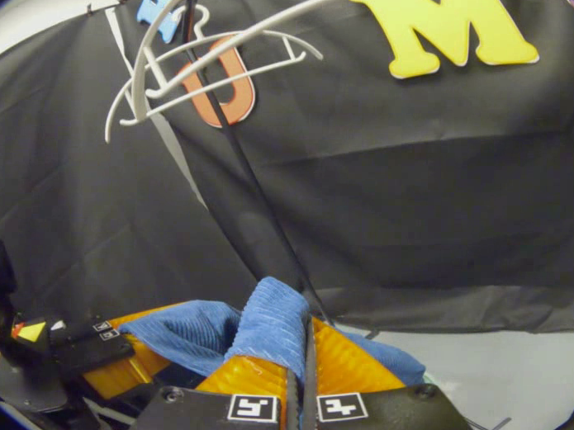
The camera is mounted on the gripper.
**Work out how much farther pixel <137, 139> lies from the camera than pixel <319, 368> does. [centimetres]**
67.1 centimetres

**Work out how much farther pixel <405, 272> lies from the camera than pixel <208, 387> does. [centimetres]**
69.2 centimetres

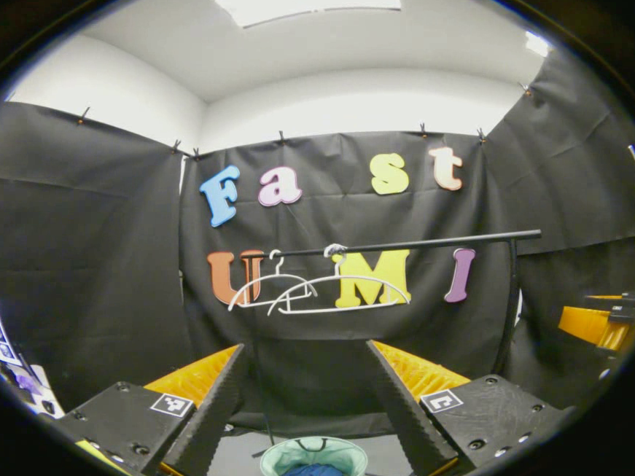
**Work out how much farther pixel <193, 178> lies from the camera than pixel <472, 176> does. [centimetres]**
24.5 centimetres

